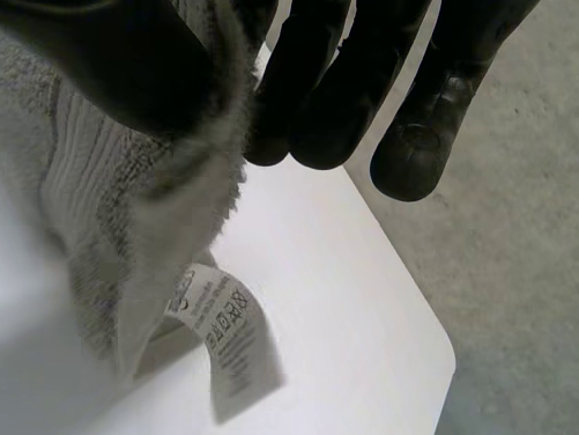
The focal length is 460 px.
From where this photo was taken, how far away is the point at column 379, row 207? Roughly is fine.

around 77cm

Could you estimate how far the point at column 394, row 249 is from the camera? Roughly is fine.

around 77cm

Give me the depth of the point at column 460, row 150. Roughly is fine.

around 69cm

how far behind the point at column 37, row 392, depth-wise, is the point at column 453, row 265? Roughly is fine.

around 47cm

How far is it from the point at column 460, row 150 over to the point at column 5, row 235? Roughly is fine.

around 61cm

